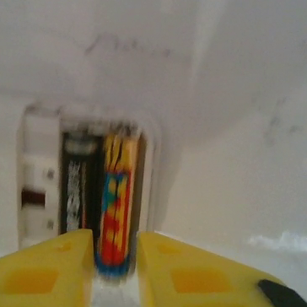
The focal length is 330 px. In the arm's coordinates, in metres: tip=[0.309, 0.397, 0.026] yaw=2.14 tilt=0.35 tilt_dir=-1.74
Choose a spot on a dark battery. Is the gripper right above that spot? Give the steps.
Dark battery: pixel (76, 184)
Spot straight below the gripper: (115, 247)
Offset right in the image ≈ -0.011 m
Offset up in the image ≈ 0.019 m
Image right, in the arm's axes = (cos(yaw), sin(yaw)) = (cos(2.14), sin(2.14)) = (-0.539, 0.842)
Image up, in the arm's axes = (-sin(yaw), cos(yaw)) = (-0.842, -0.539)
Move = offset right × image right + offset up × image up = -0.011 × (-0.539, 0.842) + 0.019 × (-0.842, -0.539) = (-0.010, -0.020) m
New position = tip + move = (0.309, 0.397) + (-0.010, -0.020) = (0.299, 0.377) m
Distance to move = √((-0.010)² + (-0.020)²) = 0.022 m
Lined up (within 0.02 m)? 0.022 ≥ 0.02, so no
